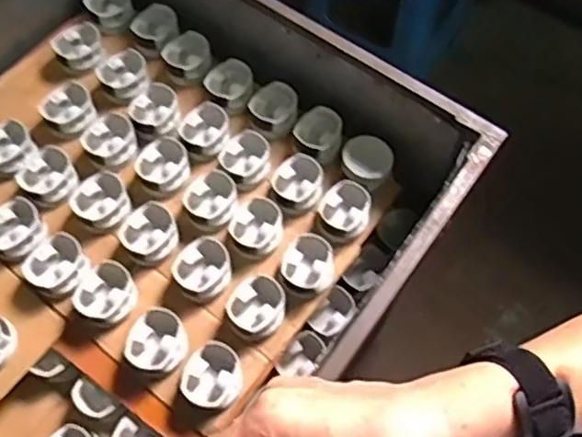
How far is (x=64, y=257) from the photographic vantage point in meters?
0.89

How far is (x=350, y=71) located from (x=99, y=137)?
0.39m

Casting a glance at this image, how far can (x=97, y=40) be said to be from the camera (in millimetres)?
1050

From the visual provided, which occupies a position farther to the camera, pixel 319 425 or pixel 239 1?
pixel 239 1

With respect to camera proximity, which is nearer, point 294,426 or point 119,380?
point 294,426

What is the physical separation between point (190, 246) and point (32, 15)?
1.543 feet

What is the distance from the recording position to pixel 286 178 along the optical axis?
3.148ft

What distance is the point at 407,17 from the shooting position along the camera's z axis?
1383mm

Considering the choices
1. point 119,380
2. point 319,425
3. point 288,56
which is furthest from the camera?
point 288,56

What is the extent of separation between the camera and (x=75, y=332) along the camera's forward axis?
2.925 feet

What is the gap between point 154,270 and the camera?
3.026ft

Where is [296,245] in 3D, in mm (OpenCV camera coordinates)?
(8, 35, 912)

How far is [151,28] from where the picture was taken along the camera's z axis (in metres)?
1.05

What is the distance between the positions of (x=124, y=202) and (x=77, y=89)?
203 millimetres

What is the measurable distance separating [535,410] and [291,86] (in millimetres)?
749

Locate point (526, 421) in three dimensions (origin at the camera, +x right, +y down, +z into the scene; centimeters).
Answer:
(11.9, 10.1, 33.3)

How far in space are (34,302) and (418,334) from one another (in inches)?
33.44

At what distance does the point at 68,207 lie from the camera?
36.81 inches

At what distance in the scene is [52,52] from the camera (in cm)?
104.9

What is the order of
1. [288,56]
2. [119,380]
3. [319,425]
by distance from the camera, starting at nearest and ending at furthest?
1. [319,425]
2. [119,380]
3. [288,56]

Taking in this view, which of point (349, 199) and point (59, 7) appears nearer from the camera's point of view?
point (349, 199)

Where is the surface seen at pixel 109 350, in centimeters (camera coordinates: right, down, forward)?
(-23.7, 17.0, 88.0)

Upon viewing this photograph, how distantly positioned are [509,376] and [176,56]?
2.720ft
